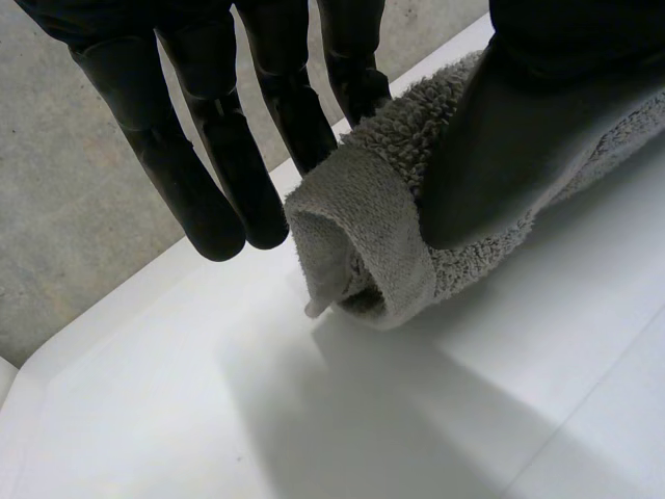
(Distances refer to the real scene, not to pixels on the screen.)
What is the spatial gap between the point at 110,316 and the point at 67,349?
0.200 feet

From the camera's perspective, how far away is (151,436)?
0.868 ft

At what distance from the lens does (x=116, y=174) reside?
0.54 metres

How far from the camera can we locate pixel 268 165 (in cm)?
62.4

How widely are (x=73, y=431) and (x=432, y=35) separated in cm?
74.8

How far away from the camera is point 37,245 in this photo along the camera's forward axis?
0.51m

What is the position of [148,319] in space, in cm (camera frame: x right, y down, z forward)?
(-19.1, 6.9, 41.8)

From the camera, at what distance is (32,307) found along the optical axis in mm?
526

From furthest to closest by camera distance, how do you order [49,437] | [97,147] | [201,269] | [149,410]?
[97,147] → [201,269] → [49,437] → [149,410]

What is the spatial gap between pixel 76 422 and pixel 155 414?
0.335ft

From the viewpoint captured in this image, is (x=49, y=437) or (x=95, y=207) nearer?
(x=49, y=437)

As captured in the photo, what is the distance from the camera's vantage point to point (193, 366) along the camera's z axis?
304 millimetres

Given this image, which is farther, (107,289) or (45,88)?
(107,289)

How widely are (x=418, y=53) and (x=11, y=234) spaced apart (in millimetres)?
661

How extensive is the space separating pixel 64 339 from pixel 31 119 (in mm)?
270

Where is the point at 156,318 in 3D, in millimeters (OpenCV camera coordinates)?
(-179, 66, 410)

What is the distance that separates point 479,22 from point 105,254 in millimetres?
713

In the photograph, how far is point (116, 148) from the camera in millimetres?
529

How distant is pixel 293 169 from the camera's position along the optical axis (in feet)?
1.89

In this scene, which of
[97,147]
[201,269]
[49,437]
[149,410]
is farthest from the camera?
[97,147]

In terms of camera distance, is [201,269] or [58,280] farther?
[58,280]

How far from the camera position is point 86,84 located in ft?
1.64

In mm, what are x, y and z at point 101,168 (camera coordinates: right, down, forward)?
(-302, -109, 526)
